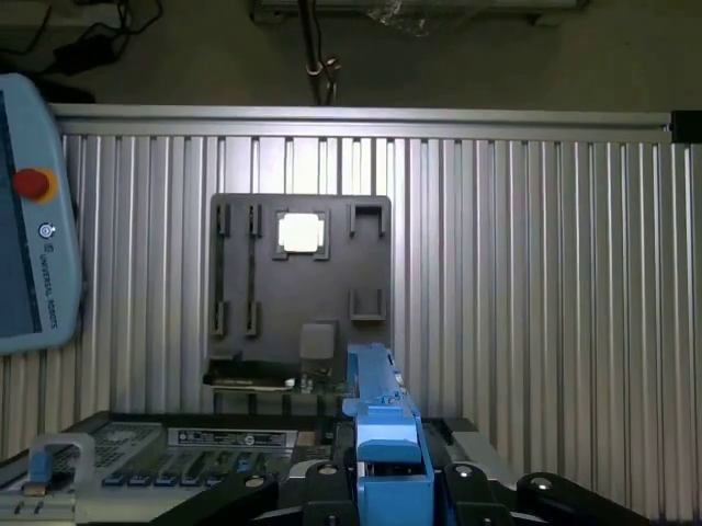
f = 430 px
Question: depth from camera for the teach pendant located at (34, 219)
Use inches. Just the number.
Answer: 17.9

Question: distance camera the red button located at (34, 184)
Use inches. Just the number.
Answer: 17.4

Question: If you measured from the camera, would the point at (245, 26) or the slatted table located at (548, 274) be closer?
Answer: slatted table located at (548, 274)

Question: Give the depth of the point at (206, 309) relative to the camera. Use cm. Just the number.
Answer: 49.5

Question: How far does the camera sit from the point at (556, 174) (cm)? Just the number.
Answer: 51.3

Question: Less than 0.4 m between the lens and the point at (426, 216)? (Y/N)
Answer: N

